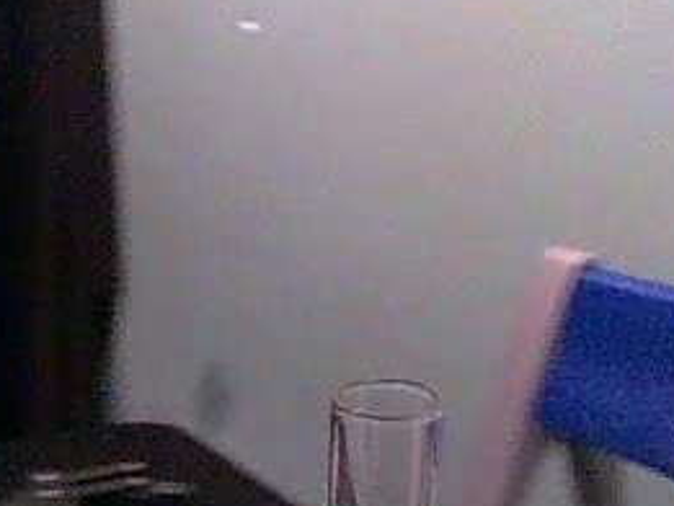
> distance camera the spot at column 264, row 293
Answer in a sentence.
Seen from the camera, the spot at column 264, row 293 lies at a depth of 828 mm.
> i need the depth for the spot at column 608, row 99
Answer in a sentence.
From the look of it, the spot at column 608, row 99 is 533 mm from the camera.
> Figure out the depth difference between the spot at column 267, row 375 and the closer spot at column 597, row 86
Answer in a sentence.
Relative to the camera, the spot at column 267, row 375 is deeper than the spot at column 597, row 86 by 295 mm.
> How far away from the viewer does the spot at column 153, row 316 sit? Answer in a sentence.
The depth of the spot at column 153, row 316 is 999 mm.
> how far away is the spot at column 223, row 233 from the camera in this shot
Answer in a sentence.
The spot at column 223, row 233 sits 876 mm from the camera.
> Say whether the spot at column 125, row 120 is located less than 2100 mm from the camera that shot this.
yes
